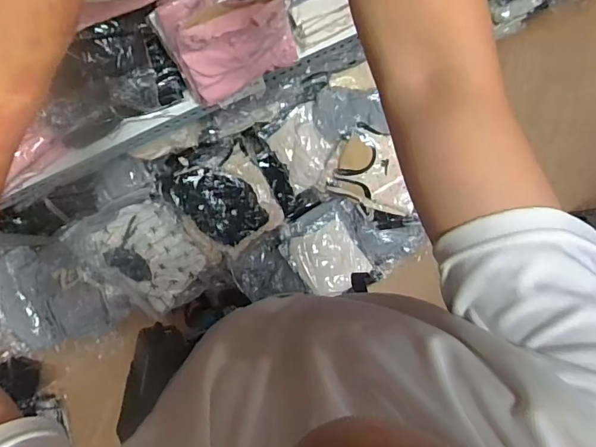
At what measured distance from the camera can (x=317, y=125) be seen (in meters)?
1.338

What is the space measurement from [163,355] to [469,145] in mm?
444

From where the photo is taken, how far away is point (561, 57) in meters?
1.687

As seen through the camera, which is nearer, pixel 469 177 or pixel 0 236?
pixel 469 177

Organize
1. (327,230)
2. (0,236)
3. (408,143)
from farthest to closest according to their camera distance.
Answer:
(327,230), (0,236), (408,143)

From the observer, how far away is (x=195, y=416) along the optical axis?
283 millimetres

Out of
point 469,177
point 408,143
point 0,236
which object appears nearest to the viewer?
point 469,177

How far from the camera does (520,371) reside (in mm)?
245

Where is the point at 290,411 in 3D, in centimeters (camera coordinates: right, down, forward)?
(-0.5, 11.7, 28.4)

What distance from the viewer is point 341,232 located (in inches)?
53.88

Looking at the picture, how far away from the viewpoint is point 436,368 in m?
0.272

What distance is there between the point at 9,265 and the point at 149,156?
487 millimetres

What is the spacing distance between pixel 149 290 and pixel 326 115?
2.257 feet

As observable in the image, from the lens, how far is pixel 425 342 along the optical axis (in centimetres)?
29.1

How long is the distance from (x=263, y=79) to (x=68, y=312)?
0.784 metres

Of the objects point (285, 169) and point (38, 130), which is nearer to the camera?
point (38, 130)

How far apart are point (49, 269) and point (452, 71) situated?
3.782 feet

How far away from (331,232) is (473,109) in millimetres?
1067

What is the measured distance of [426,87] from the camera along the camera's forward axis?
0.304 meters

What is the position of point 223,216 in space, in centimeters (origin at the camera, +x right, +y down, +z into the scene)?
(-19.7, -2.0, 120.6)

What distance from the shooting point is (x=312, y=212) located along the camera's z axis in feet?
4.580

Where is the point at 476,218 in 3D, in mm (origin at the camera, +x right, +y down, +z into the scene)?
(111, -3, 282)

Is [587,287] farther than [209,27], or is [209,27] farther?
[209,27]
